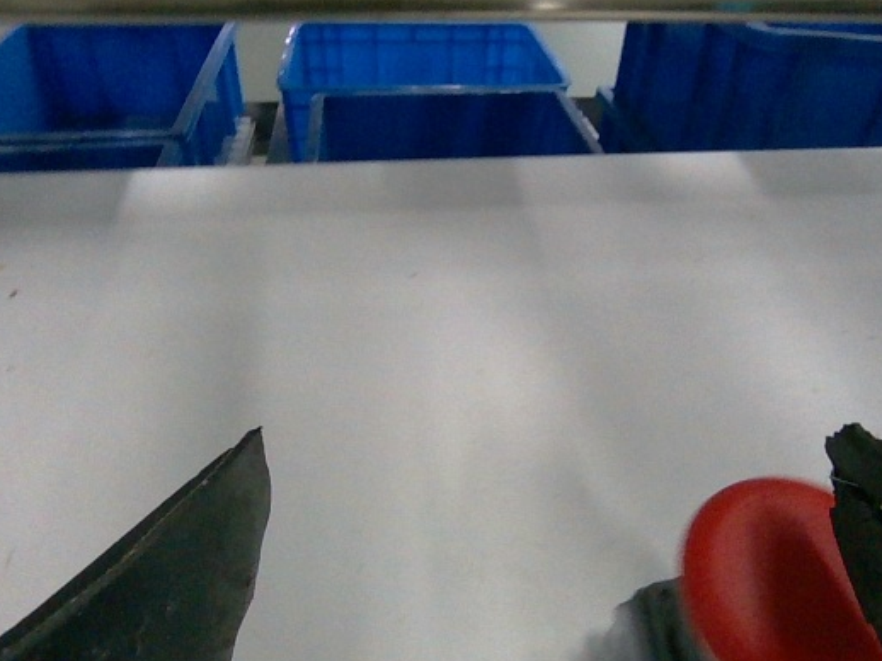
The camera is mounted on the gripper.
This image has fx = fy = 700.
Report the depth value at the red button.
About 10.1 cm.

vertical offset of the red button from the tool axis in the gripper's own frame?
1.7 cm down.

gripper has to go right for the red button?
Yes.

